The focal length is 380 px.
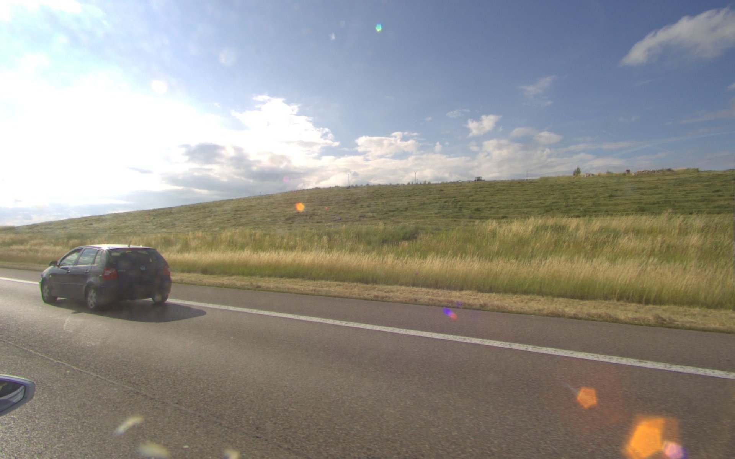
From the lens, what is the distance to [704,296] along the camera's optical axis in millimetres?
9338

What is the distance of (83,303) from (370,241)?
22.0 meters

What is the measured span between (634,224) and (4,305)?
34801 mm

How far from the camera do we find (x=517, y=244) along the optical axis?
21045 millimetres

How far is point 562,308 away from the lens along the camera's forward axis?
8872 mm

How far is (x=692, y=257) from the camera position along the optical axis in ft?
51.9

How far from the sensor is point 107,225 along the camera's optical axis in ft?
244

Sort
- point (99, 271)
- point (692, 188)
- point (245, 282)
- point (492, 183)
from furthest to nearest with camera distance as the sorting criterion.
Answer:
point (492, 183)
point (692, 188)
point (245, 282)
point (99, 271)

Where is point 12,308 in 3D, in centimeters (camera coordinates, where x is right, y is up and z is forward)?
(-801, -156, 848)

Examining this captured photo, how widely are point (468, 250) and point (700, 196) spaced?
3086cm

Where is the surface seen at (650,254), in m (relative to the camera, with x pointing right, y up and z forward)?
(13.18, -0.79, 17.53)

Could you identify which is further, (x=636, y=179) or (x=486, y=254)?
(x=636, y=179)

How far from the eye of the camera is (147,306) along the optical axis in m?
8.71

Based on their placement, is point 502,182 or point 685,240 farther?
point 502,182

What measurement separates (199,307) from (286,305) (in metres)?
1.97

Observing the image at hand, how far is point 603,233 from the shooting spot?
22.2 meters

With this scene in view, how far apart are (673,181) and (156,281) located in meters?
62.9

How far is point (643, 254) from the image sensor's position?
708 inches

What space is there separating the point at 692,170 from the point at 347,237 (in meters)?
64.8

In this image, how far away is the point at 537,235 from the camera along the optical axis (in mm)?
24390

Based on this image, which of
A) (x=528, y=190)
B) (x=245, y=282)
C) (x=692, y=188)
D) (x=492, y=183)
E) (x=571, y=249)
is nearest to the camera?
(x=245, y=282)

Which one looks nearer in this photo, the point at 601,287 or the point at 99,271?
the point at 99,271

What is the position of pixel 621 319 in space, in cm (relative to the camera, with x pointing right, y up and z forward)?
(495, -155, 733)
